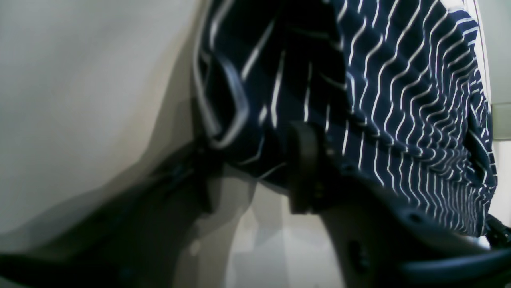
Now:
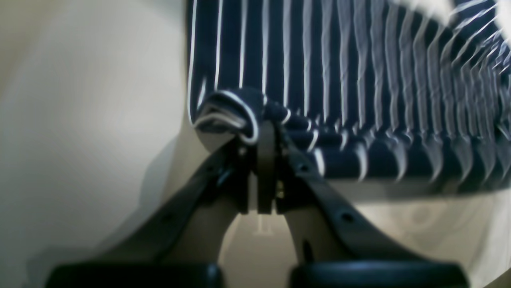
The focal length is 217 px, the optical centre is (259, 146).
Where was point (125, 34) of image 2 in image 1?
out of view
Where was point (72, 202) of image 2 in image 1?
out of view
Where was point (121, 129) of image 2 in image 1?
out of view
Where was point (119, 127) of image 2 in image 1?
out of view
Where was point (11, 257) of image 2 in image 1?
out of view
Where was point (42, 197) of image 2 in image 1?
out of view
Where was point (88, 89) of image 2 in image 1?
out of view
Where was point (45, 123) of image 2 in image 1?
out of view
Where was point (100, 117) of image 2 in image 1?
out of view
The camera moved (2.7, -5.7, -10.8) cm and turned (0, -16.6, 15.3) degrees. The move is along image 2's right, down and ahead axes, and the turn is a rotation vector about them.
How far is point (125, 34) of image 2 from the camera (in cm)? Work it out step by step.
Match in image 1: out of view, so can't triangulate
Estimated depth ~ 18.9 cm
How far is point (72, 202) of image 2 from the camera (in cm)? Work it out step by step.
Match in image 1: out of view, so can't triangulate
Estimated depth ~ 17.2 cm
